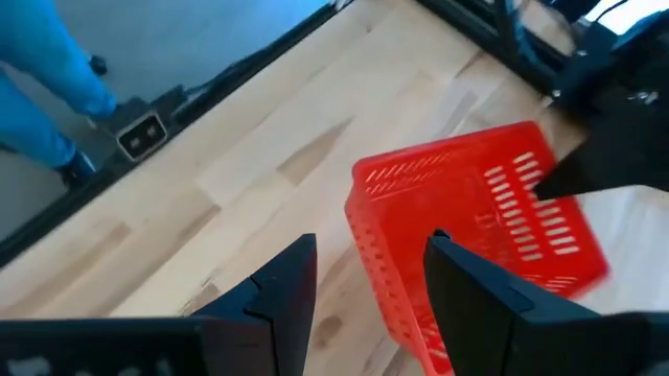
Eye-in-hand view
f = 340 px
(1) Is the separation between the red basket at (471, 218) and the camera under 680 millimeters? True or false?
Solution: True
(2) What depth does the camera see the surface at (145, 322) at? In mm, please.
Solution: Estimated at 35 millimeters.
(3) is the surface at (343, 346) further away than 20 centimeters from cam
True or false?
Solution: True
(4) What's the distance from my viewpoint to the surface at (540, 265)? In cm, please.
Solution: Approximately 26.4 centimeters.
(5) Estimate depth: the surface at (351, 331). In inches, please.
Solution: It's about 12.5 inches away.
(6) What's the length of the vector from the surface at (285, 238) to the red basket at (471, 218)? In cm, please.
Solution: About 17.7 centimeters, straight-line.
